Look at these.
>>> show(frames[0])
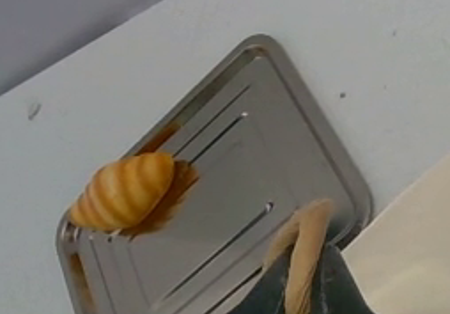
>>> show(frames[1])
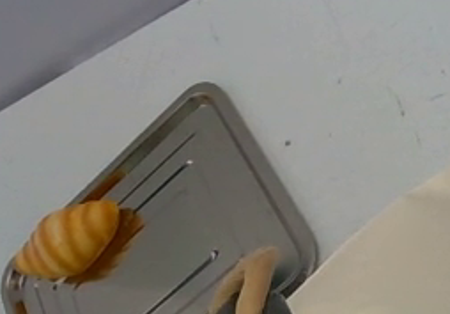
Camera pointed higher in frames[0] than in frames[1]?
no

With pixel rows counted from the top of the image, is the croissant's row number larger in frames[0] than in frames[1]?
no

